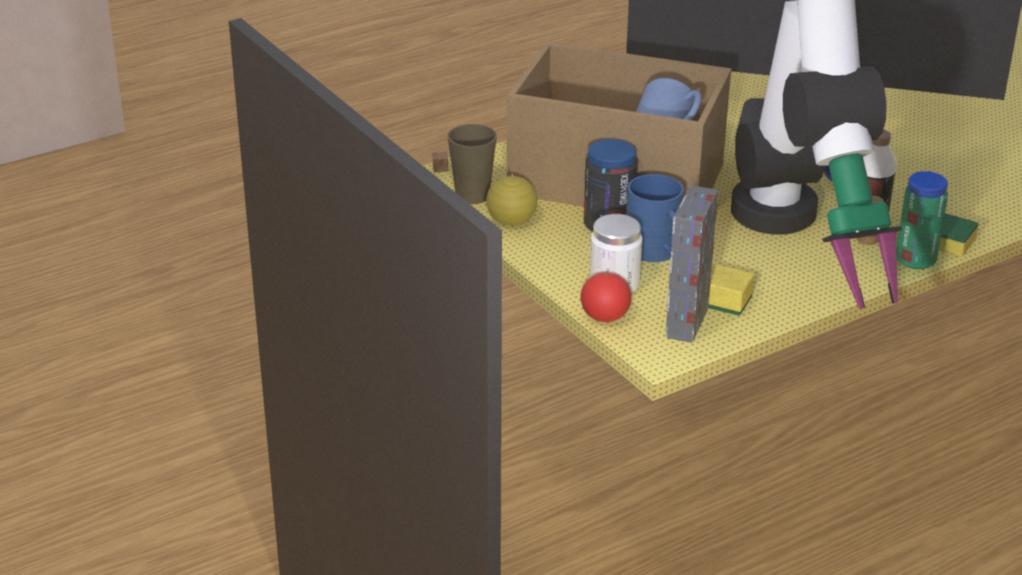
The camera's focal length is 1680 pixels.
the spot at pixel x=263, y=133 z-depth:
7.8 feet
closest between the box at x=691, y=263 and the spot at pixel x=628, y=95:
the box at x=691, y=263
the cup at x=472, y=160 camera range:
8.3 feet
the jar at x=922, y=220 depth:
7.8 feet
